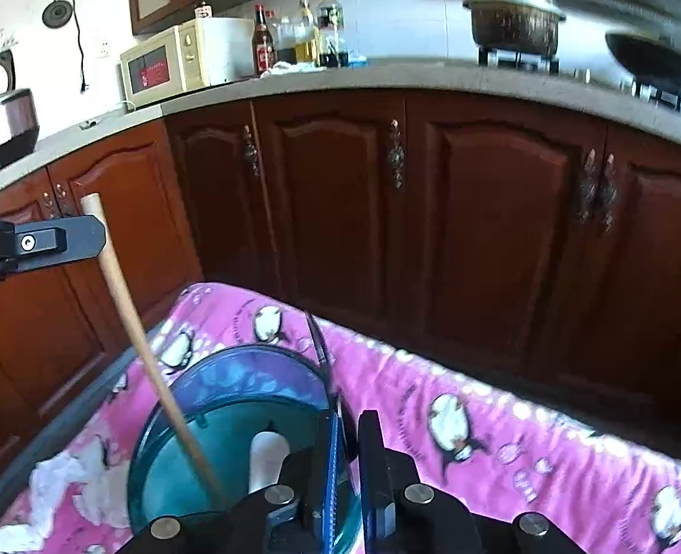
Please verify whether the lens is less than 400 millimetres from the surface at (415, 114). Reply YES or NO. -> NO
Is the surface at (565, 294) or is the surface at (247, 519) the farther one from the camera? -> The surface at (565, 294)
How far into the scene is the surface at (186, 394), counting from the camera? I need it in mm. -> 176 millimetres
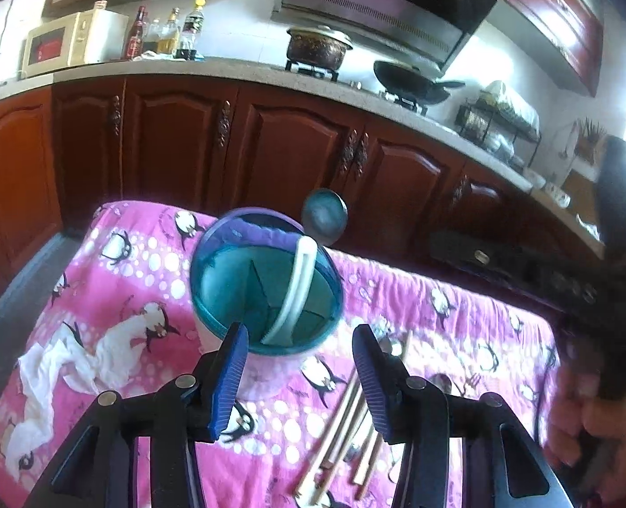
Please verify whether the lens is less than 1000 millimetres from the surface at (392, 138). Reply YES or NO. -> YES
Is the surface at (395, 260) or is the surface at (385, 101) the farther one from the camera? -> The surface at (395, 260)
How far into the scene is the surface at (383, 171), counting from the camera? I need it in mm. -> 857 millimetres
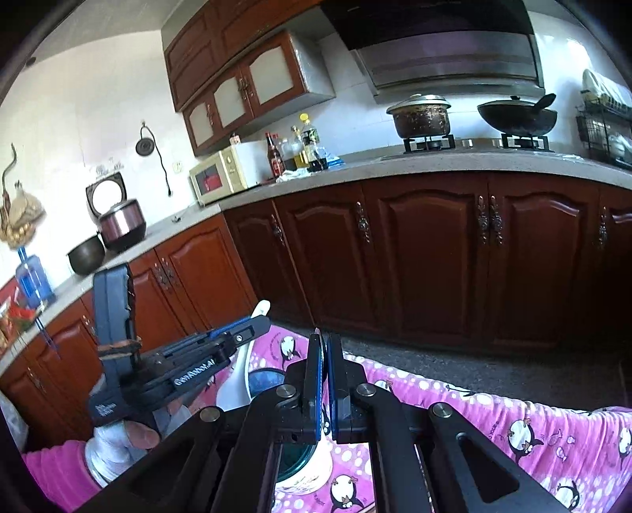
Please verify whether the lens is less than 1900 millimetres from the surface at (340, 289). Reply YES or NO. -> YES
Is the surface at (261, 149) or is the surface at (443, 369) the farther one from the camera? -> The surface at (261, 149)
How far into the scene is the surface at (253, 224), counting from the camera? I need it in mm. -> 1100 millimetres
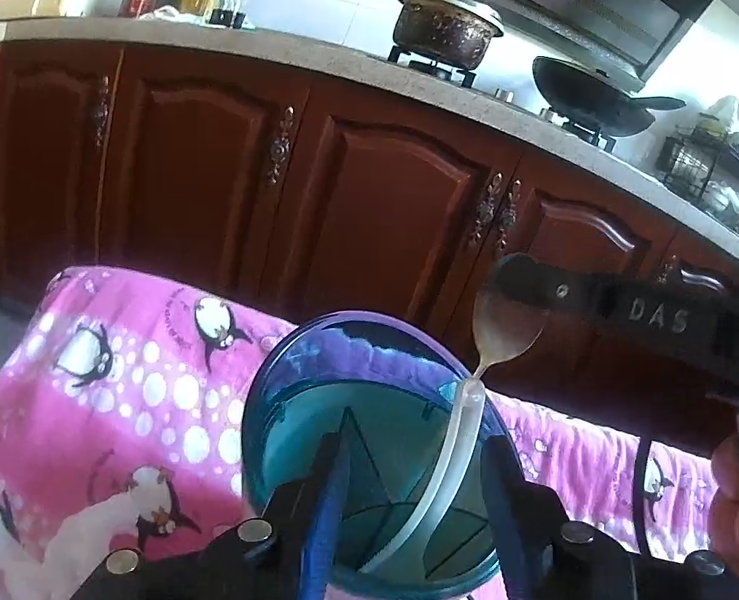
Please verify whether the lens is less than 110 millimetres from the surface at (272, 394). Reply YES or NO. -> NO
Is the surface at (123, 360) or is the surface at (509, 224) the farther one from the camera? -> The surface at (509, 224)
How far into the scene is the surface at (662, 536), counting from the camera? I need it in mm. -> 288 millimetres
